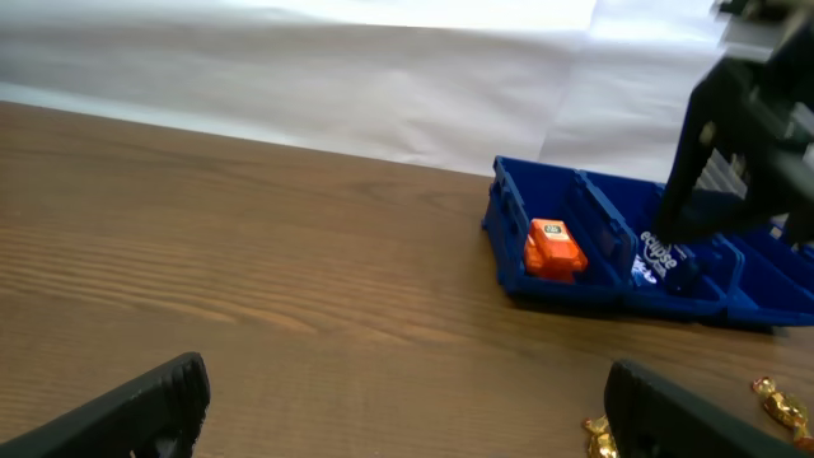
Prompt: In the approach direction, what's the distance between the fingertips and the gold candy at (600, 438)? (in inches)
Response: approximately 4.7 in

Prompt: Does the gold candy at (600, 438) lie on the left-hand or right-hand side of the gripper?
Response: right

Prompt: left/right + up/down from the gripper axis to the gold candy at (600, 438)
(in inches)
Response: 5.0 in right, then 6.7 in down

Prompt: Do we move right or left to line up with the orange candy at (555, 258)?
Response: right

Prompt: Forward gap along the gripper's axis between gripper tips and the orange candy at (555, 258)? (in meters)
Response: approximately 0.273 m

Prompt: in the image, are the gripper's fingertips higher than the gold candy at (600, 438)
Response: yes

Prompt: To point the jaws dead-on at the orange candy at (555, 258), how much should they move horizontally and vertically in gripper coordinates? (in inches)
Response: 5.1 in right, then 4.9 in down

